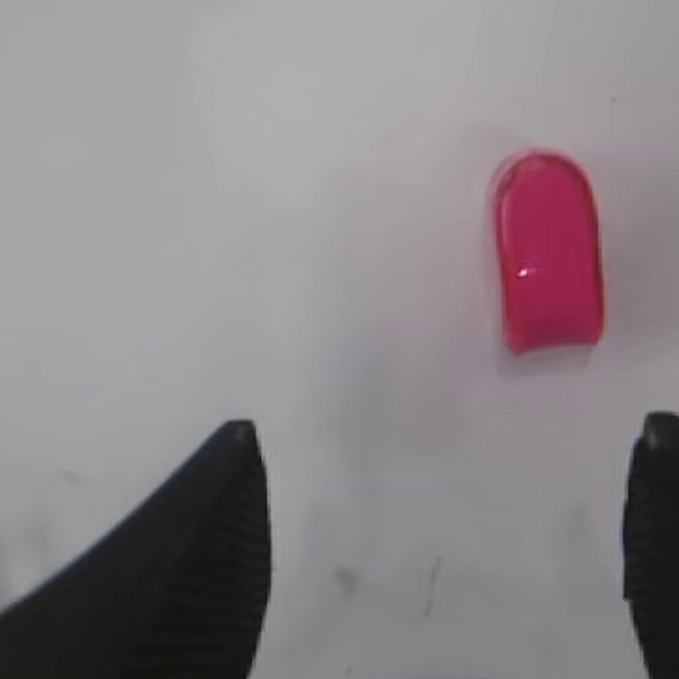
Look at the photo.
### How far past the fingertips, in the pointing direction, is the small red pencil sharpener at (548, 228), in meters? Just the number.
0.056

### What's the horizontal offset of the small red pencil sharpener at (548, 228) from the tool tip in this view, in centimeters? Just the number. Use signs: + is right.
+2.1

